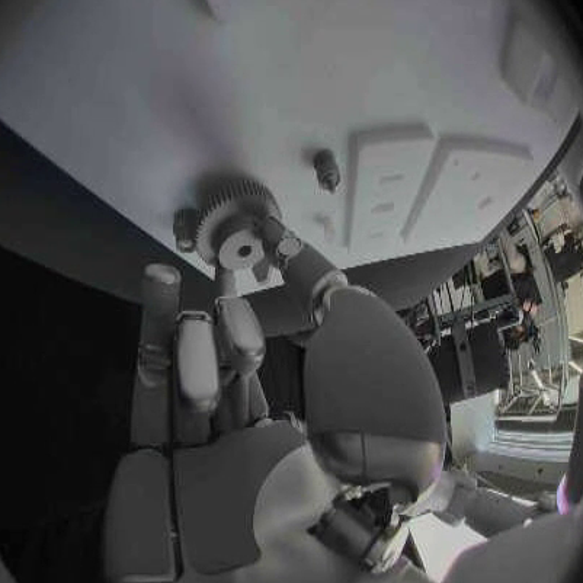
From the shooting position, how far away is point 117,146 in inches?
2.66

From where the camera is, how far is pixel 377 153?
0.10m

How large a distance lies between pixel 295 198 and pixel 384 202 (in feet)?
0.23

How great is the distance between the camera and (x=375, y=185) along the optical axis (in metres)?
0.13

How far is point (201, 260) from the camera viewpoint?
18.6cm

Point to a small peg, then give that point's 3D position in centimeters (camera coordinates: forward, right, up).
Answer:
[324, 166], at (10.5, 2.0, 5.7)

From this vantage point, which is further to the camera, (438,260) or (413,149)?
(438,260)

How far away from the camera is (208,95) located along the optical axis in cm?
6.7

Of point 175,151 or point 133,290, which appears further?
point 133,290

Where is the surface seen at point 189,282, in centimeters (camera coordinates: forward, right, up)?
(23.8, -13.4, 1.1)

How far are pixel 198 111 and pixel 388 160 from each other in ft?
0.36

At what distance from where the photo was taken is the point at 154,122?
68mm

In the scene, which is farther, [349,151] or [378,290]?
[378,290]

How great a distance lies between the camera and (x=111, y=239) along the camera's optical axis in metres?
0.13

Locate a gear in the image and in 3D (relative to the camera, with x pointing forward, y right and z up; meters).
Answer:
[236,223], at (0.121, -0.035, 0.036)

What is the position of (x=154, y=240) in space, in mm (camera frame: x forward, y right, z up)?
(151, -123, 40)

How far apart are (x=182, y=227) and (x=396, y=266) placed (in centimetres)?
28.7

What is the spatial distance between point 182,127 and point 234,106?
0.03 m

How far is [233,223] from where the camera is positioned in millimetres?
121
